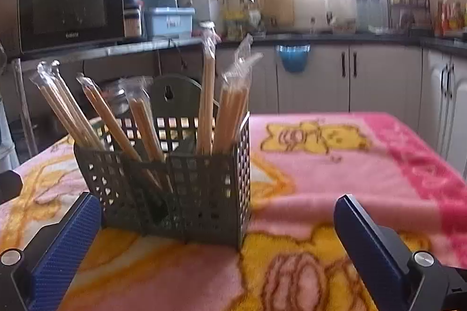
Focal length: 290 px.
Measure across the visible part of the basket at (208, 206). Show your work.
Real size ~ 17.1 cm
Opposite edges: (154, 235), (176, 81)
Apparent size = sqrt((176 - 154)**2 + (235 - 81)**2) = 156 px
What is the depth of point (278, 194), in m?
0.354
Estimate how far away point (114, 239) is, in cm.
28.7
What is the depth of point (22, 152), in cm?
84.8
